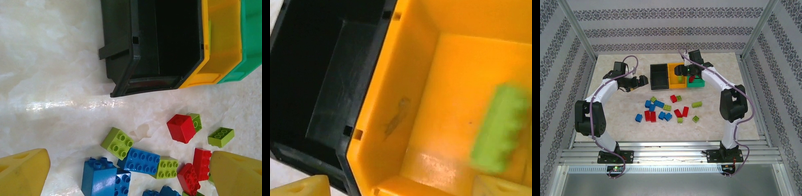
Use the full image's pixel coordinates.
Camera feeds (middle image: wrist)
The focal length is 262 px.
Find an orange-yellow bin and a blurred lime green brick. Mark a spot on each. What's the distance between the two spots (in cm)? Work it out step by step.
Orange-yellow bin: pixel (386, 94), depth ≈ 18.7 cm
Blurred lime green brick: pixel (500, 127), depth ≈ 18.8 cm
Offset in the image plane ≈ 8.6 cm
Depth offset = 18.8 − 18.7 = 0.1 cm
Distance = √(offset in the image plane² + depth offset²) = √(8.6² + 0.1²) = 8.6 cm
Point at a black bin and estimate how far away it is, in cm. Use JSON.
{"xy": [273, 74], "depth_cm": 24.1}
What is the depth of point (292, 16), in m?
0.246
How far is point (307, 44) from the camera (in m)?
0.269
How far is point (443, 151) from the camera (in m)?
0.228
